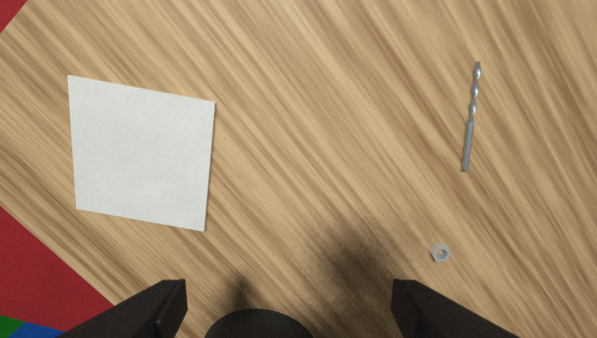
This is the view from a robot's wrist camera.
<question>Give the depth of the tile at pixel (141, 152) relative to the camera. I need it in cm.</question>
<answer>Depth: 16.6 centimetres.</answer>
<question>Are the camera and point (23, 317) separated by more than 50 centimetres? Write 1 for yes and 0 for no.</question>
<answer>0</answer>
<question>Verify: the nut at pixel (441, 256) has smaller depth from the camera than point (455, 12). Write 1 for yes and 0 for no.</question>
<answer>0</answer>
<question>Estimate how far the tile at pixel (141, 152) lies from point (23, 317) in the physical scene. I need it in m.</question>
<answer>About 0.163 metres.</answer>
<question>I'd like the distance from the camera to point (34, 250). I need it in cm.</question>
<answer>It's 19.3 centimetres away.</answer>
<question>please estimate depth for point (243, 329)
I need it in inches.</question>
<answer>7.2 inches from the camera.</answer>
